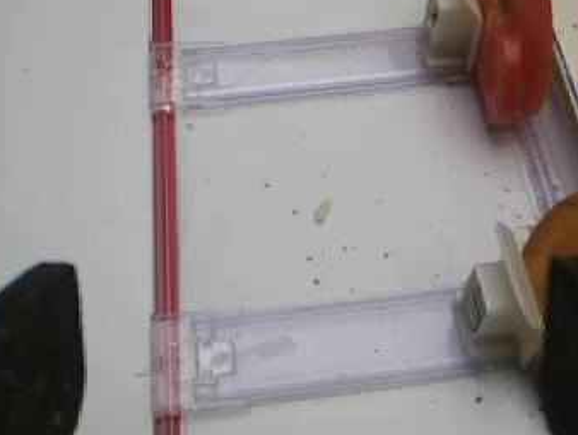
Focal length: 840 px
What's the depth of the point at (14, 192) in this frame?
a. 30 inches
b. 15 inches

b

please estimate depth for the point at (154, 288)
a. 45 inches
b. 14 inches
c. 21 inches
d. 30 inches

b

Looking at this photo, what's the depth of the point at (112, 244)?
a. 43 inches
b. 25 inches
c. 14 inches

c

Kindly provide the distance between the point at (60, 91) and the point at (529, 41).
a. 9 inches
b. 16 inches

a

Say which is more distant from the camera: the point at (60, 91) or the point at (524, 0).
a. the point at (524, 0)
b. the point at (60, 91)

b

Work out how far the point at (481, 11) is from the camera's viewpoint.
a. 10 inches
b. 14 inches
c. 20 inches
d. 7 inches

b

